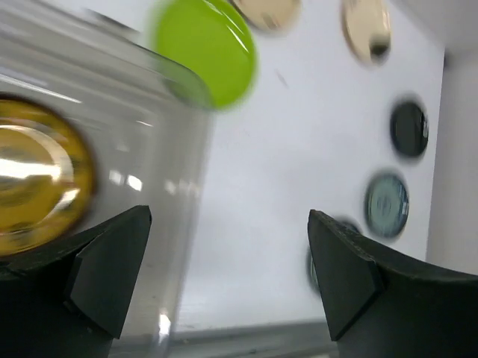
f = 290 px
Along the direction of approach, how far does the green plate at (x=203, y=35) lie ahead of the tips? 30.3 cm in the pointing direction.
Tell me if the tool tip is pointed at the green plate with no more than 4.7 cm of miss. Answer yes or no. No
